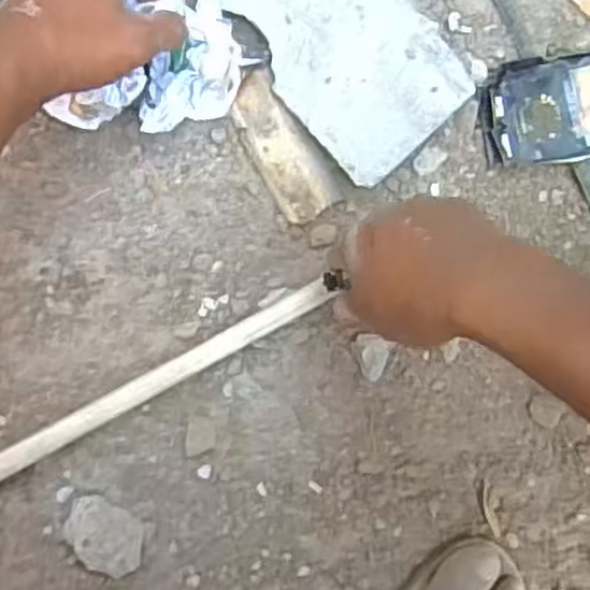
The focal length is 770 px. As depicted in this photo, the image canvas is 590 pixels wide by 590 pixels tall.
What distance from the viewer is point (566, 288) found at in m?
0.355

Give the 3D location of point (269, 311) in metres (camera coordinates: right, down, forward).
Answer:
(-0.017, 0.009, 0.553)

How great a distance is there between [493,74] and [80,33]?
30.2cm

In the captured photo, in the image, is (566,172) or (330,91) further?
(566,172)

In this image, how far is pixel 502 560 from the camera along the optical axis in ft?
1.992

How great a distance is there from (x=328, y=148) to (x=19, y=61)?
0.723 feet

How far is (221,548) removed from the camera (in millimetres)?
599

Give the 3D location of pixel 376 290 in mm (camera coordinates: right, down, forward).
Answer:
(45, -3, 426)

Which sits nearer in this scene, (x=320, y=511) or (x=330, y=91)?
(x=330, y=91)

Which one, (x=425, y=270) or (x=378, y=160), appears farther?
(x=378, y=160)

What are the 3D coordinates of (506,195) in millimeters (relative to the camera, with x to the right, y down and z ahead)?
(164, -77, 584)

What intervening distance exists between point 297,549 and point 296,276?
0.198m

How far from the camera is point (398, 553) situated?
0.614 metres

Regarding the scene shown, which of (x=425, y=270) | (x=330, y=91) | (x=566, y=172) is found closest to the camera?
(x=425, y=270)

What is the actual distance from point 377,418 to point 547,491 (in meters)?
0.150

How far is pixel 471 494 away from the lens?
1.986 ft

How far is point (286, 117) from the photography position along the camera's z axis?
1.801ft

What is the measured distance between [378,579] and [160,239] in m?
0.301

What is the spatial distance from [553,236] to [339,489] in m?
0.249

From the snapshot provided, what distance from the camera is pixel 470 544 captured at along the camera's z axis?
1.984 ft

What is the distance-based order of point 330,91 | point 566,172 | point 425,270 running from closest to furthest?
point 425,270 → point 330,91 → point 566,172

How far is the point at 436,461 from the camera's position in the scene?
609mm

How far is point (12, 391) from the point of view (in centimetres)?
56.9
